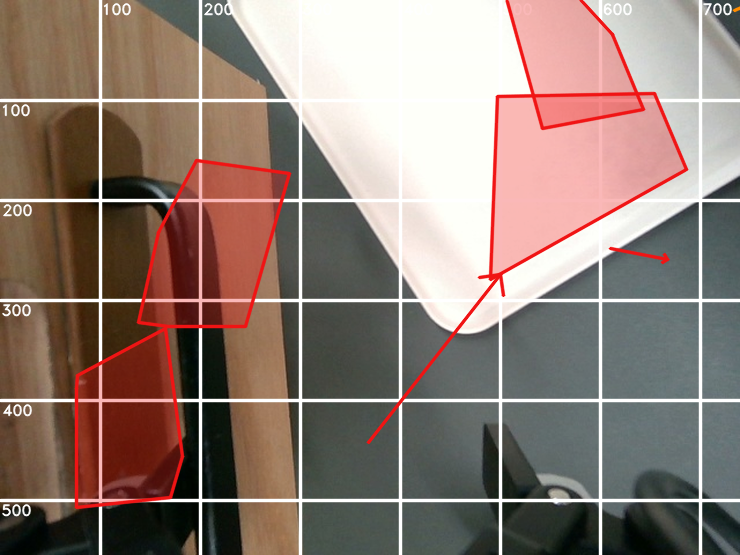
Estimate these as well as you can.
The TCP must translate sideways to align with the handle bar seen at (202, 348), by 1.5 inches left.
